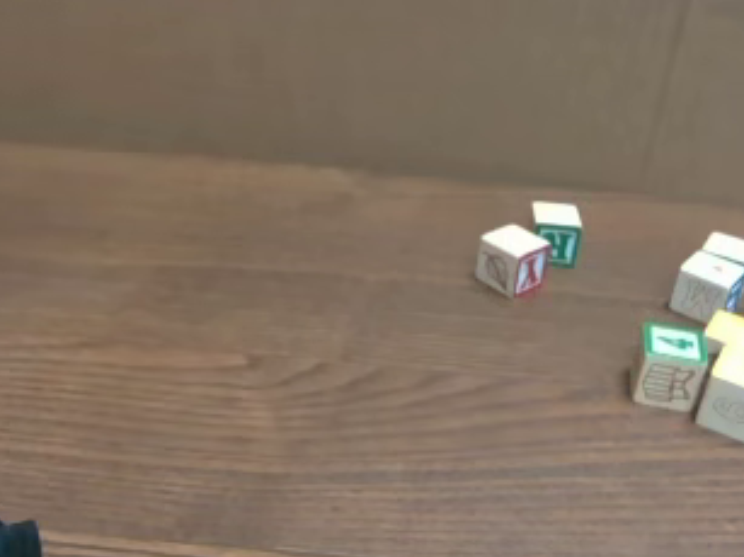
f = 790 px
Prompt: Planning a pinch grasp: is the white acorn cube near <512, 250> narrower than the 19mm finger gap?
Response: no

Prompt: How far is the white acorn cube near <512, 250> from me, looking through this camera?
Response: 460mm

